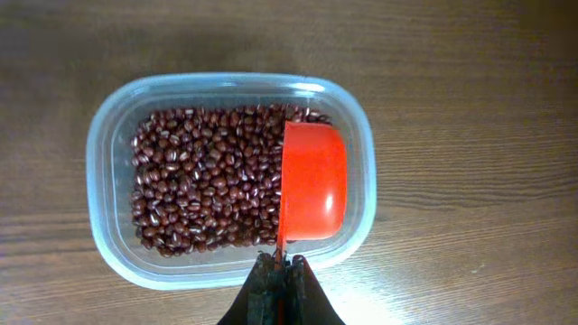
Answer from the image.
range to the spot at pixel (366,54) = 0.27 m
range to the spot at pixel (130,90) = 0.15 m
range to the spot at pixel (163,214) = 0.17 m
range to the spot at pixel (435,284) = 0.28 m
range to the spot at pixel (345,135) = 0.19 m
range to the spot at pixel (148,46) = 0.22 m
